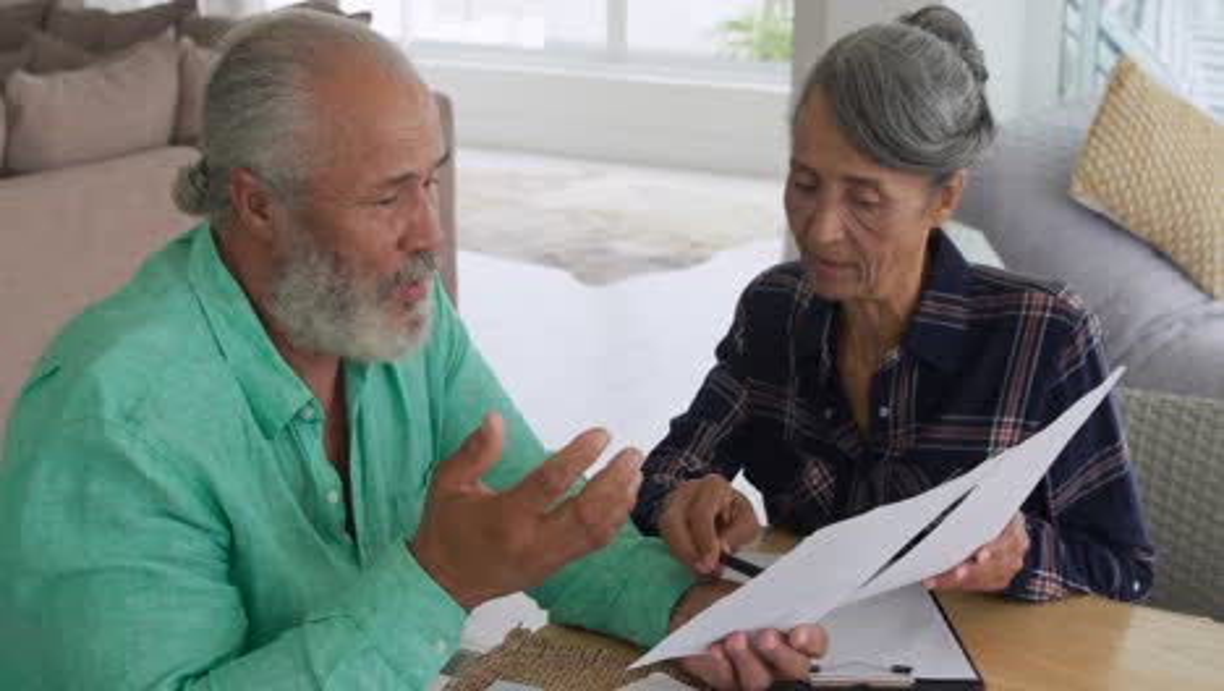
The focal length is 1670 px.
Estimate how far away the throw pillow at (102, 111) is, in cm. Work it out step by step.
Edge pixels: (6, 127), (179, 86)
True size ≈ 38.5 cm
Size in pixels = √((179 − 6)² + (127 − 86)²) = 178 px
Depth = focal length × true size / size in pixels = 1670 × 38.5 / 178 = 361.2 cm
